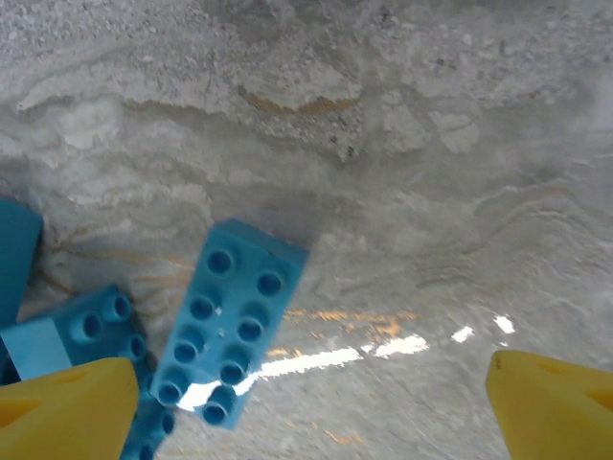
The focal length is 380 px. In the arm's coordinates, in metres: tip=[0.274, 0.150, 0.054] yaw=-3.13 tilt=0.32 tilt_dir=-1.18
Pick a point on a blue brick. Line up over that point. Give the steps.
Blue brick: at (230, 321)
Where the gripper would land: (325, 311)
Offset right in the image ≈ -0.029 m
Offset up in the image ≈ 0.003 m
Image right, in the arm's axes = (cos(yaw), sin(yaw)) = (cos(-3.13), sin(-3.13)) = (-1.000, -0.012)
Image up, in the arm's axes = (-sin(yaw), cos(yaw)) = (0.012, -1.000)
Move = offset right × image right + offset up × image up = -0.029 × (-1.000, -0.012) + 0.003 × (0.012, -1.000) = (0.029, -0.003) m
Target = tip + move = (0.274, 0.150) + (0.029, -0.003) = (0.303, 0.147) m
Length of the move = √(0.029² + (-0.003)²) = 0.029 m
Lined up before the move (within 0.02 m)? 0.029 ≥ 0.02, so no
